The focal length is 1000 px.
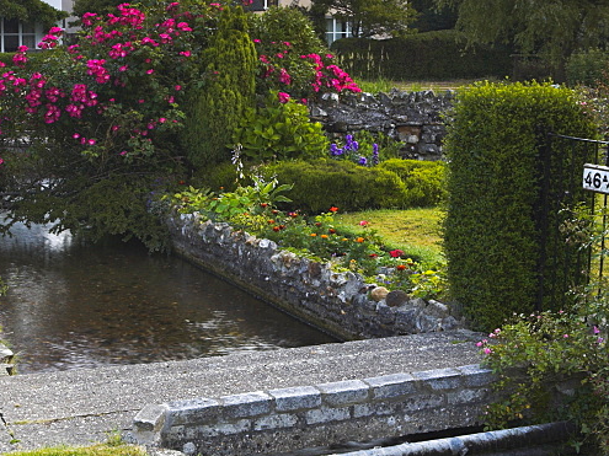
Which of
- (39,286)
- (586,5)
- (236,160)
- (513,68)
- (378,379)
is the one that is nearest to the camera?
(378,379)

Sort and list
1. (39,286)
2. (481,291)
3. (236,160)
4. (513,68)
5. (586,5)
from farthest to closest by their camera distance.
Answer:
1. (513,68)
2. (586,5)
3. (236,160)
4. (39,286)
5. (481,291)

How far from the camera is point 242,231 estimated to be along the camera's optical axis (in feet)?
35.7

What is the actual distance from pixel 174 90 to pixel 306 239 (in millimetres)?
4077

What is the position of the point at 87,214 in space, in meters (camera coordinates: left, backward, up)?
(2.81, -12.85, 0.17)

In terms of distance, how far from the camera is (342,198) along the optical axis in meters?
12.8

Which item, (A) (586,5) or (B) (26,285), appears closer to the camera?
(B) (26,285)

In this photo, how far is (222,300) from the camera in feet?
33.7

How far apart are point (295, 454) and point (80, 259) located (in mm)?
6764

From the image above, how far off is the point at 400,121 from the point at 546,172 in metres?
9.69

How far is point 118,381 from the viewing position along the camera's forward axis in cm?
635

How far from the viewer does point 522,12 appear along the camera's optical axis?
25.1 m

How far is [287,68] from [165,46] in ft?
7.00

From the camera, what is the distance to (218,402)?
18.5ft

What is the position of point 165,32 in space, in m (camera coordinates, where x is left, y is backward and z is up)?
(1.91, -13.56, 2.69)

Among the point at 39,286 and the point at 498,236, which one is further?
the point at 39,286

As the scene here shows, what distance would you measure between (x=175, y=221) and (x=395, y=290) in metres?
4.56

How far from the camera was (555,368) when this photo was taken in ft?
20.2

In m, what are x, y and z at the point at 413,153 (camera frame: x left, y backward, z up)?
(-1.83, -16.98, 1.27)

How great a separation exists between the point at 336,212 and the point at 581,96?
5.14 m

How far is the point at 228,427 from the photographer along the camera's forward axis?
5.63 m

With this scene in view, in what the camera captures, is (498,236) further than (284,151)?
No

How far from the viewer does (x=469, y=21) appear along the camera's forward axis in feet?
88.0
